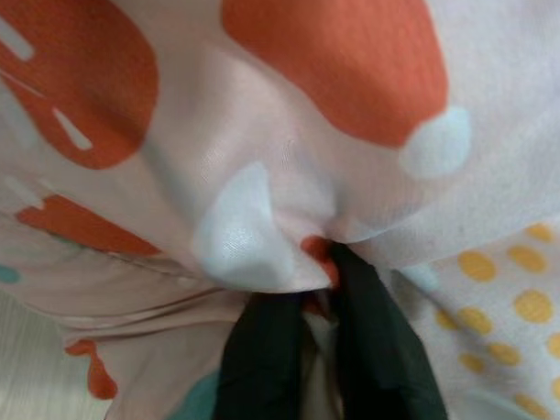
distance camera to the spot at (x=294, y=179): 0.069 meters.
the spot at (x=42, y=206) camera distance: 0.085 meters.
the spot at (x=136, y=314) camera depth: 0.107 meters.
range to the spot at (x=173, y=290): 0.104 meters.
